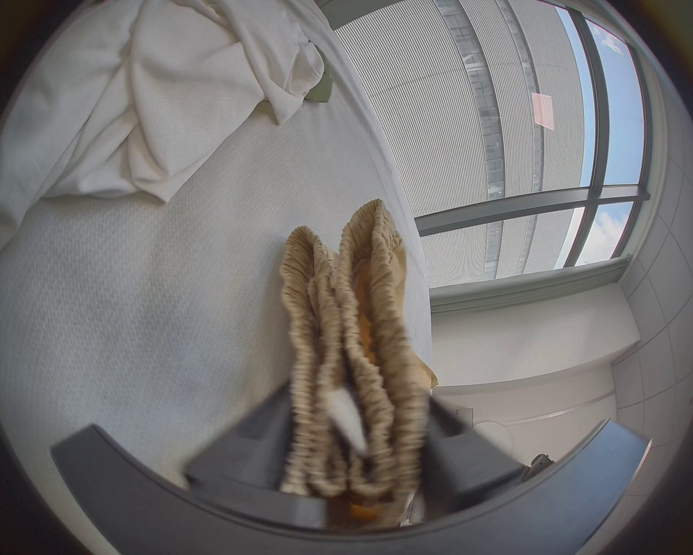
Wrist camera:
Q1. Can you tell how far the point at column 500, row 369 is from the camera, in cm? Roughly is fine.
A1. The range from the camera to the point at column 500, row 369 is 134 centimeters.

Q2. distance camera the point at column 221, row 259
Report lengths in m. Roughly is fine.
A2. Looking through the camera, the point at column 221, row 259 is about 0.08 meters away.

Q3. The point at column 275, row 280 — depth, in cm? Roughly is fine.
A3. The depth of the point at column 275, row 280 is 11 centimeters.

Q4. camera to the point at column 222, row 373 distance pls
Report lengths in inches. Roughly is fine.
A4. Seen from the camera, the point at column 222, row 373 lies at a depth of 3 inches.

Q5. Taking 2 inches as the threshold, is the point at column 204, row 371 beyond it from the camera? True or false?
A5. true

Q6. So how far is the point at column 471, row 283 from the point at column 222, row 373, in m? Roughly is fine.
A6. The point at column 471, row 283 and the point at column 222, row 373 sit about 1.94 meters from each other.

